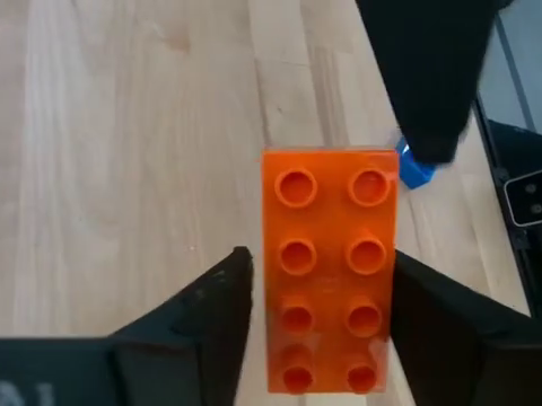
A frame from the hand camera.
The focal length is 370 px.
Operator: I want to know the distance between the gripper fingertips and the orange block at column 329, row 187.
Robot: Close to 1.4 inches.
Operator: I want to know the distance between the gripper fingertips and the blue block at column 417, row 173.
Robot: Close to 8.0 inches.
